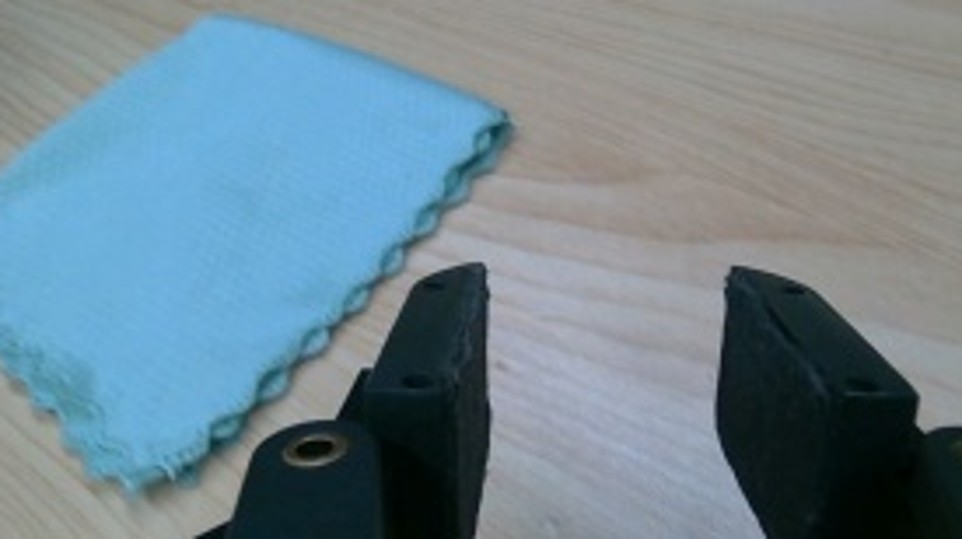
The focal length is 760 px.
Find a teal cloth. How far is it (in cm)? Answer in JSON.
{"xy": [155, 260], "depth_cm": 19.5}
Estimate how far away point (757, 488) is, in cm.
8.4
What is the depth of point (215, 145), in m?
0.22
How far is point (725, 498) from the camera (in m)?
0.14
